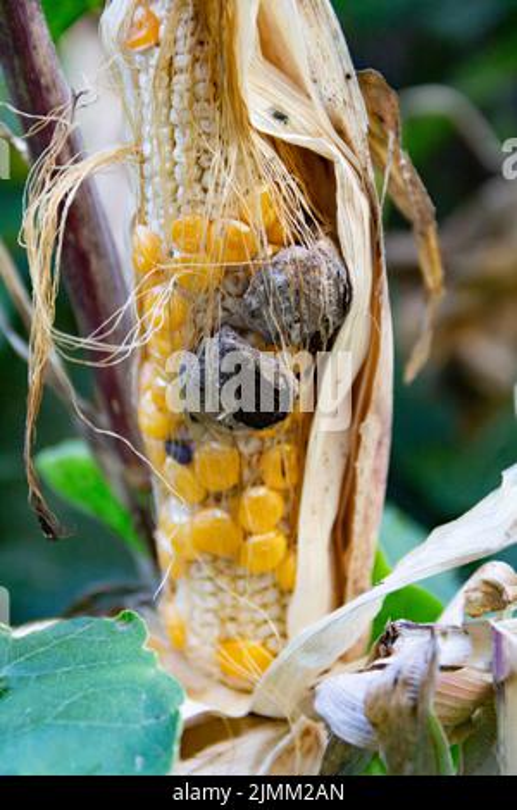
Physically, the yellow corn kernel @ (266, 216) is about 14 millimeters in length.
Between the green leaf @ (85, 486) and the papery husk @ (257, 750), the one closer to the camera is the papery husk.
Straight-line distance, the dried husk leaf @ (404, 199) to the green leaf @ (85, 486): 156 millimeters.
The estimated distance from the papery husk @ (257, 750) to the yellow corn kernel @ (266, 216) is 133 millimeters.
